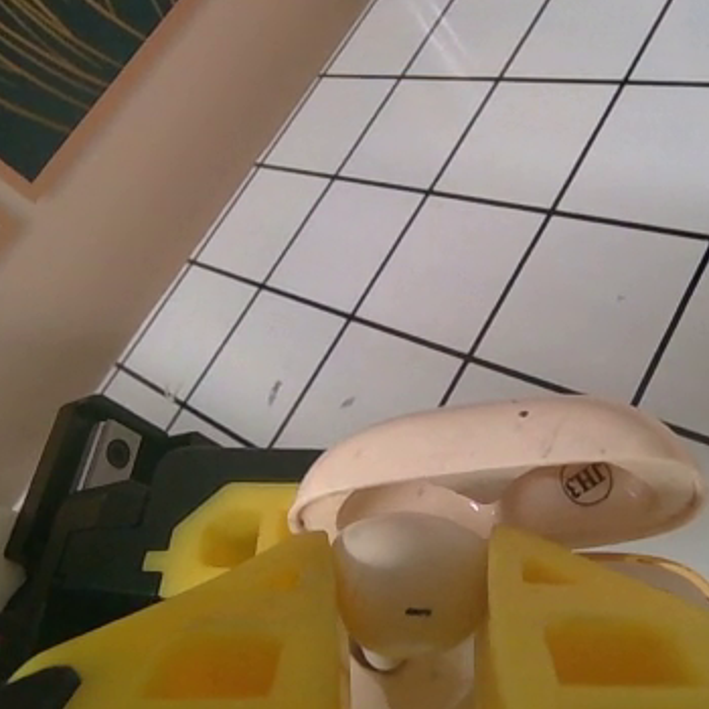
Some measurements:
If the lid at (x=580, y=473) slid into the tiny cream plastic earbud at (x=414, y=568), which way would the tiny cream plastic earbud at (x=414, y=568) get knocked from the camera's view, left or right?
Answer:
Left
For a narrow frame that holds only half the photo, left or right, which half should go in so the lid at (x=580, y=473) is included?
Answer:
Right
